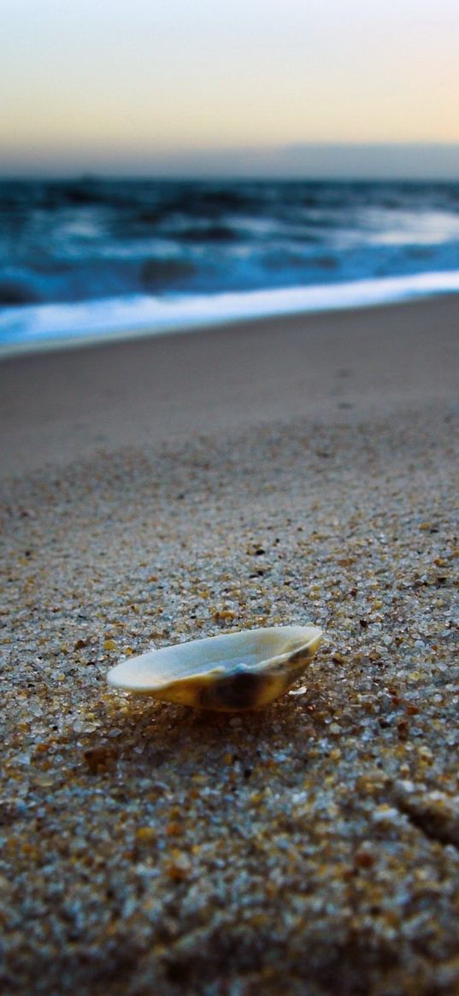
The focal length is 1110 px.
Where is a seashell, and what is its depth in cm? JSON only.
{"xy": [223, 668], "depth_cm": 19.8}
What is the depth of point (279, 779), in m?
0.187
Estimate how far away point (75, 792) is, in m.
0.190
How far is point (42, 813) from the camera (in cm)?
18.6
